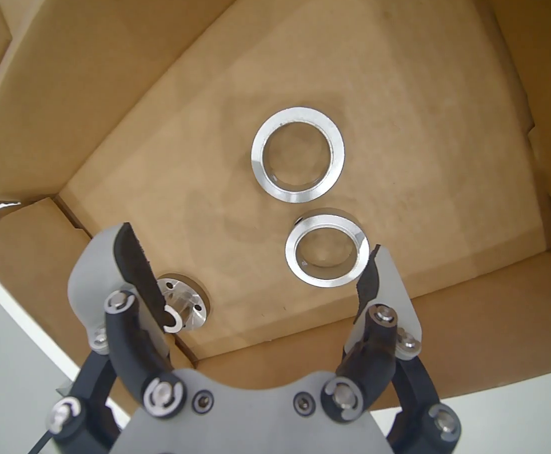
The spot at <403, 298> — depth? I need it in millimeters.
95 millimeters
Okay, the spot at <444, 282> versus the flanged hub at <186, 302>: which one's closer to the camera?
the spot at <444, 282>
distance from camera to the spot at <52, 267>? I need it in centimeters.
16.4 centimeters
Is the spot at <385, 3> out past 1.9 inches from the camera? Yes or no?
yes
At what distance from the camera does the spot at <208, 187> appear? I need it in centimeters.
15.8 centimeters
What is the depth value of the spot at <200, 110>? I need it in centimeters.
14.0 centimeters
